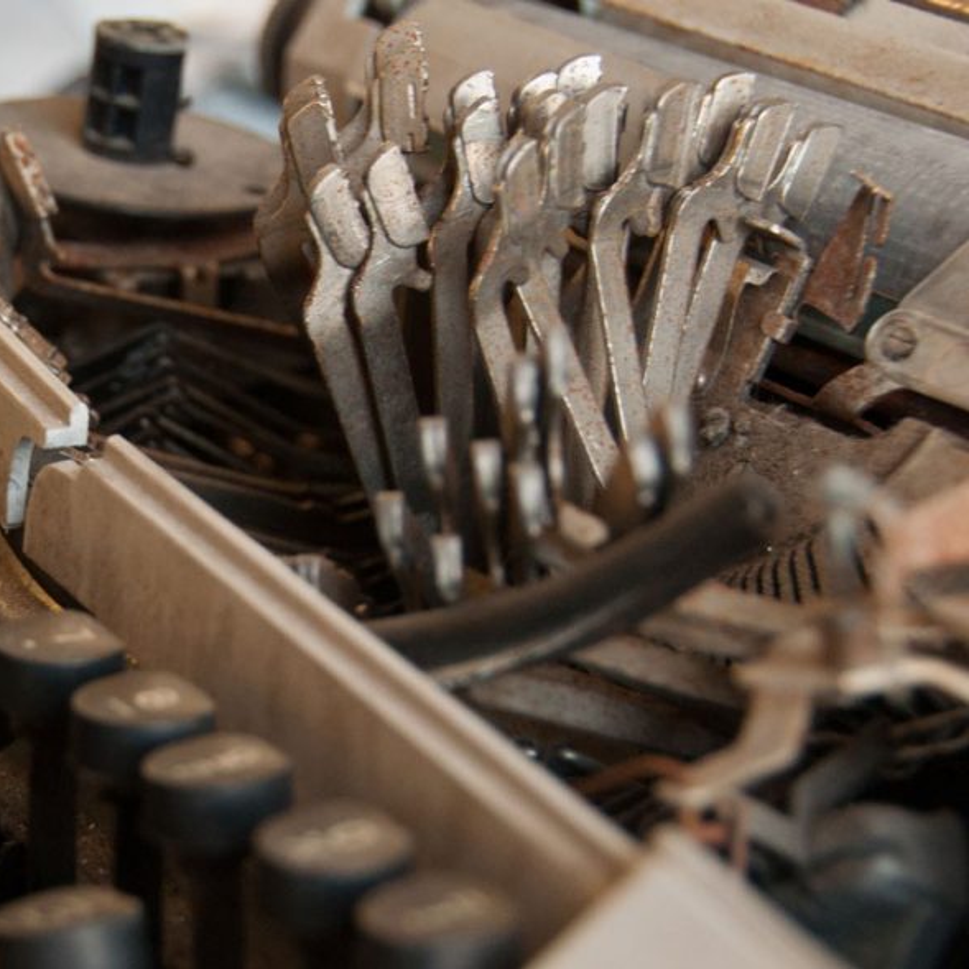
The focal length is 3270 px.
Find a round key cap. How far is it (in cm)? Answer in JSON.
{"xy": [326, 862], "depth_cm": 28.9}
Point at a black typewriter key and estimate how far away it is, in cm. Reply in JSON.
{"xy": [43, 719], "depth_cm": 32.7}
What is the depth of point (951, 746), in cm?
31.8
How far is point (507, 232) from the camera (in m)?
0.369
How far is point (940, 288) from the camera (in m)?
0.366
